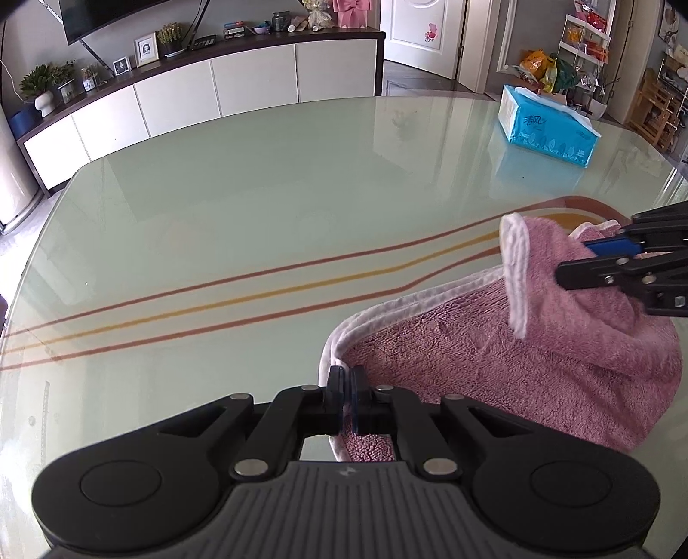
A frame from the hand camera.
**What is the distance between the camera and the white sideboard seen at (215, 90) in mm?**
1149 mm

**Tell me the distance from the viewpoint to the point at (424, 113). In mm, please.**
397 mm

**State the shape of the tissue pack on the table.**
Rectangular box shape

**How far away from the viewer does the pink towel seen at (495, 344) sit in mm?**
187 mm

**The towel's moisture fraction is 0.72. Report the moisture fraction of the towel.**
The towel's moisture fraction is 0.72.

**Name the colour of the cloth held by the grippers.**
Pink with white edging

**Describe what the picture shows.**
Two black robot grippers are handling a piece of fabric on a glossy striped table, with a tissue pack, a low sideboard and a door beyond.

